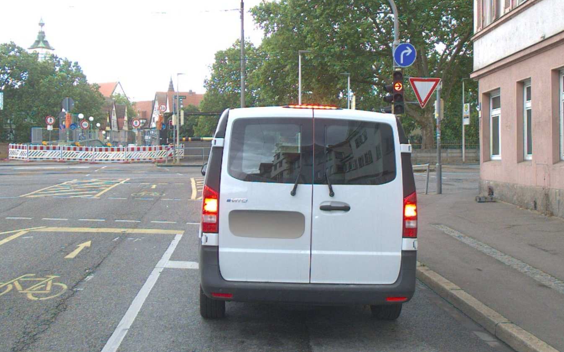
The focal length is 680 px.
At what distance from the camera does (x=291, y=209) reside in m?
5.43

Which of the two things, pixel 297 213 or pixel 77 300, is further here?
pixel 77 300

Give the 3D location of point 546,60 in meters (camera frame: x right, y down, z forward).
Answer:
(5.65, -2.34, 14.44)

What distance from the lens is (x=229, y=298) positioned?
5196mm

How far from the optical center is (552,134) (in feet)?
46.6

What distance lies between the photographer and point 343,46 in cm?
4242

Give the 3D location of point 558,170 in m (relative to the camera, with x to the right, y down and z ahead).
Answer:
(5.68, -0.10, 13.95)

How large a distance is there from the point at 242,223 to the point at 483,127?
589 inches

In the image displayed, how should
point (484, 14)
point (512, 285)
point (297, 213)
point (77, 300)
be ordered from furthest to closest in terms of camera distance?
point (484, 14) > point (512, 285) > point (77, 300) > point (297, 213)

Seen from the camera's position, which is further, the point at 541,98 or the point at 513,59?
the point at 513,59

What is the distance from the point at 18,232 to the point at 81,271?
11.8 feet

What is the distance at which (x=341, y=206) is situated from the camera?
5.42 m

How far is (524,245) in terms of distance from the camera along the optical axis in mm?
10516

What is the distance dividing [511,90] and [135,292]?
1232cm

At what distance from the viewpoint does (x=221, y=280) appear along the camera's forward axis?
536 centimetres

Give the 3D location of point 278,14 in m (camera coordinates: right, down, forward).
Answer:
(-0.24, -10.26, 44.70)

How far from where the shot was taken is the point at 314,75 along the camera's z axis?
44353 millimetres

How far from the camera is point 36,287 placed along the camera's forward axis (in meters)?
7.37

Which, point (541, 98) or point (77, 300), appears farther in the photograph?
point (541, 98)

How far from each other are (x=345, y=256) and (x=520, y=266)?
14.0 ft

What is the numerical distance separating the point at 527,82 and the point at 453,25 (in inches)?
1371

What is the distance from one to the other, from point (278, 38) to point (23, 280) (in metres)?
37.3

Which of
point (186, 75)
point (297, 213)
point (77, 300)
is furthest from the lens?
point (186, 75)
